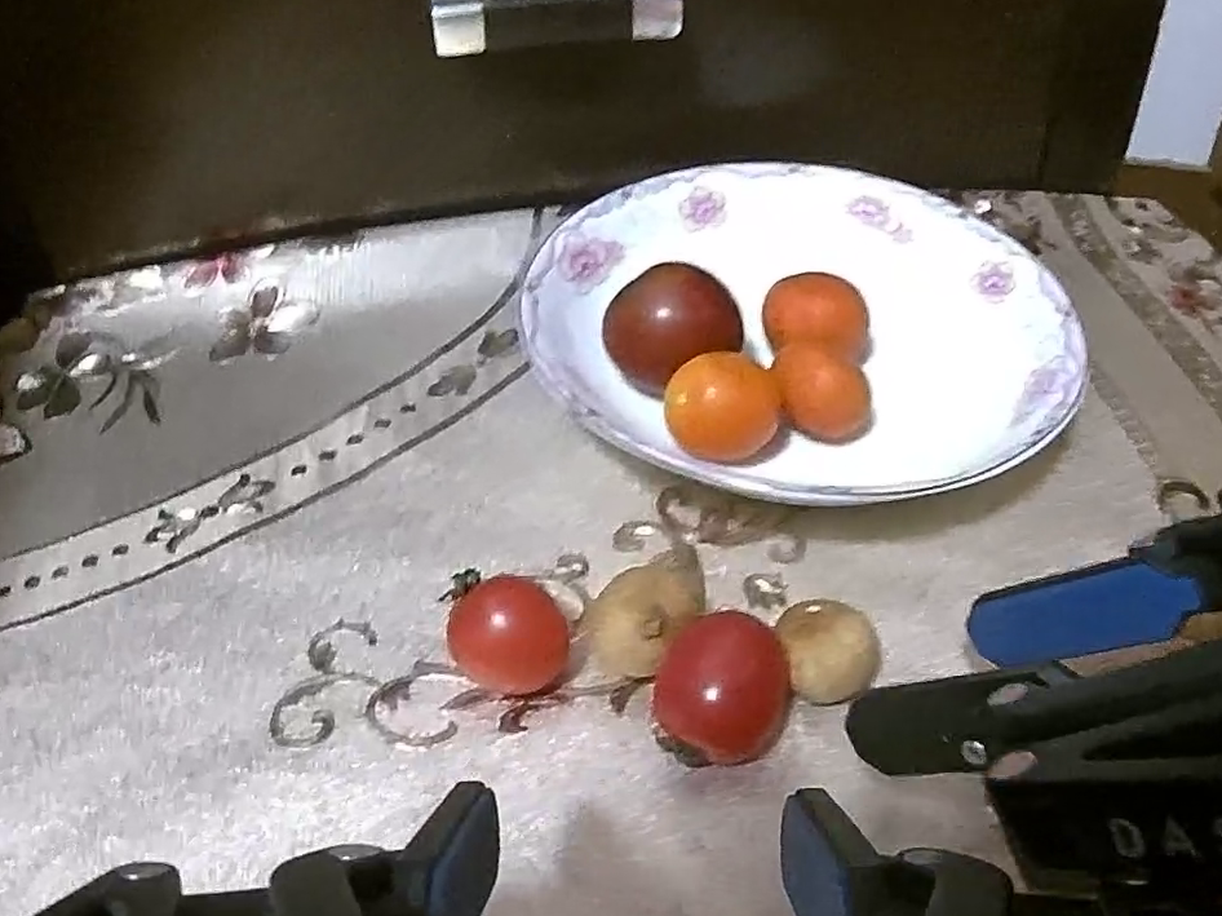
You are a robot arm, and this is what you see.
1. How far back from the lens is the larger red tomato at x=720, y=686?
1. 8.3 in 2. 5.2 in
1
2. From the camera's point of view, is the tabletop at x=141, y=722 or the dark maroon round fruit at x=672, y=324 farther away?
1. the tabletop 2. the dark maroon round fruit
2
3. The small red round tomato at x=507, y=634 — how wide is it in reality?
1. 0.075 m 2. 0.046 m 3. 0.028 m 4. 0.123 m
3
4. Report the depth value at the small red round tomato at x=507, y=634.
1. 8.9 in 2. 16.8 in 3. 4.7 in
1
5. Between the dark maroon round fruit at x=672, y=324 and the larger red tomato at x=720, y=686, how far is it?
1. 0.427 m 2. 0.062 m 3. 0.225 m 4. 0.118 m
4
